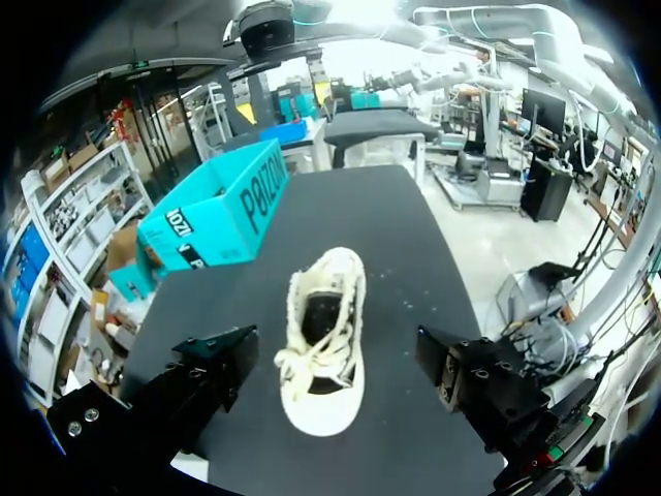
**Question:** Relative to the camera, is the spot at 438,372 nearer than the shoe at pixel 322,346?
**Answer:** yes

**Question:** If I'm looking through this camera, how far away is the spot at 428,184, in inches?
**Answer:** That's 80.0 in.

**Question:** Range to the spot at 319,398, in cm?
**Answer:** It's 18.2 cm away.

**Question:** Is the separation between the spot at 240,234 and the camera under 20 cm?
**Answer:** no

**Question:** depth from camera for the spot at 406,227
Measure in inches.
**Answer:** Around 17.2 in.

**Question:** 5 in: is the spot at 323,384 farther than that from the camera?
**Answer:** yes

